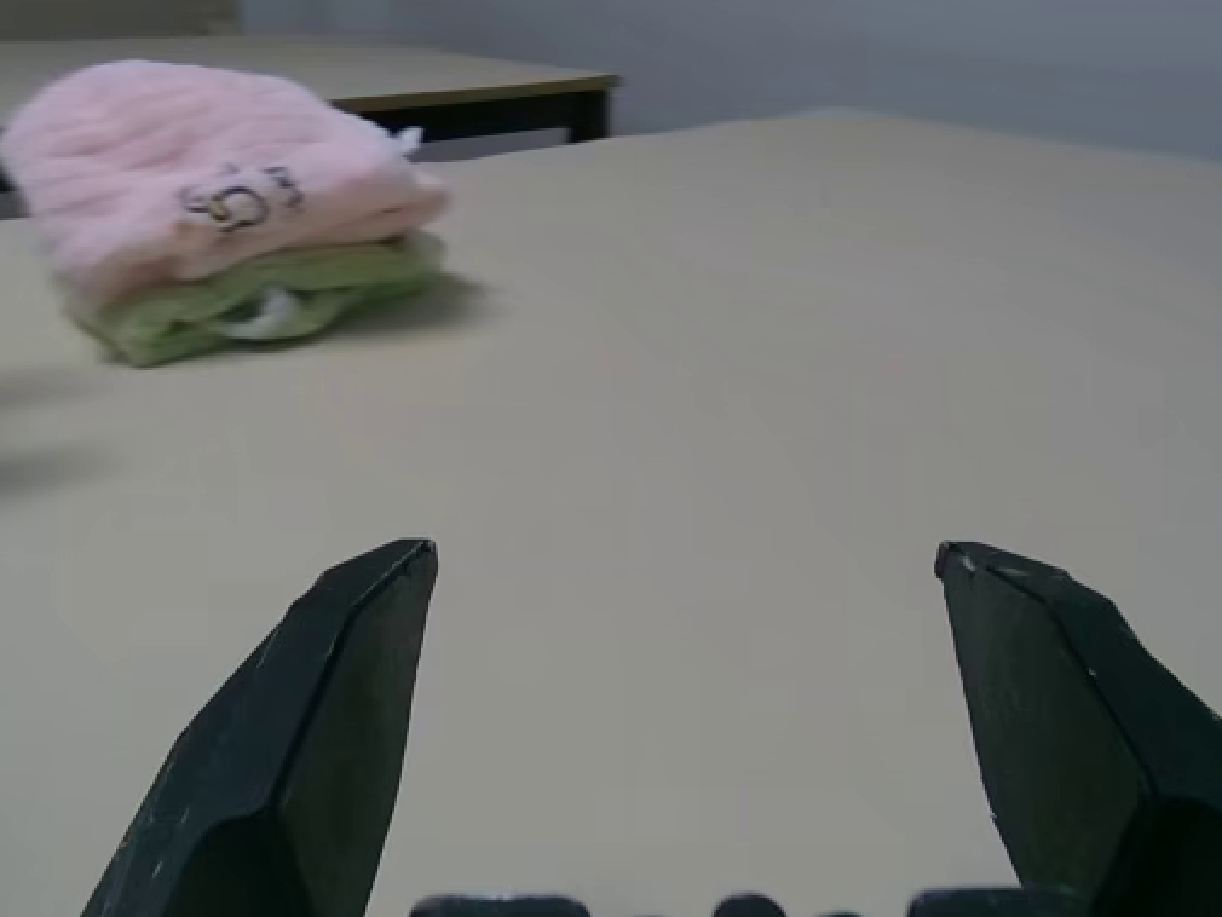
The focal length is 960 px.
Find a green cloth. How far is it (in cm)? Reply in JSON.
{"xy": [173, 323], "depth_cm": 42.3}
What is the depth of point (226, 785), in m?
0.082
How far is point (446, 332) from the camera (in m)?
0.461
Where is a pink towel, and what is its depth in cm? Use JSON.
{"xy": [156, 172], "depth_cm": 41.2}
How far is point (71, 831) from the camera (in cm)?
18.8
